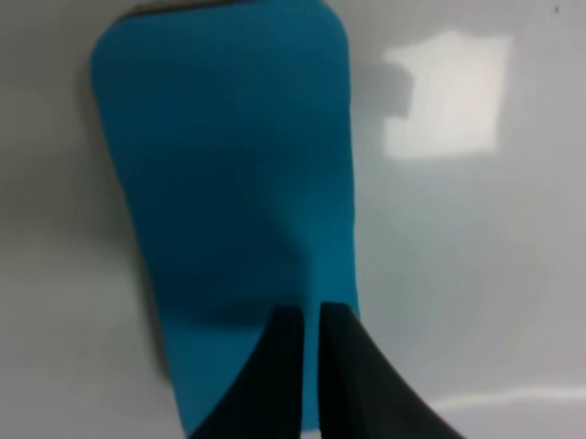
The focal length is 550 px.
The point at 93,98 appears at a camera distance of twelve centimetres.
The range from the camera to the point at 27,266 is thirteen centimetres.
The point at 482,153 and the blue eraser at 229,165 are six centimetres apart.
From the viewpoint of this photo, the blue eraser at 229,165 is twelve centimetres away.
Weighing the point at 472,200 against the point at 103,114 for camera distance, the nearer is the point at 103,114.
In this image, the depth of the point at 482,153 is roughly thirteen centimetres.
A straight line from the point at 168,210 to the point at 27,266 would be four centimetres long.
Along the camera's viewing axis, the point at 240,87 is eleven centimetres out.
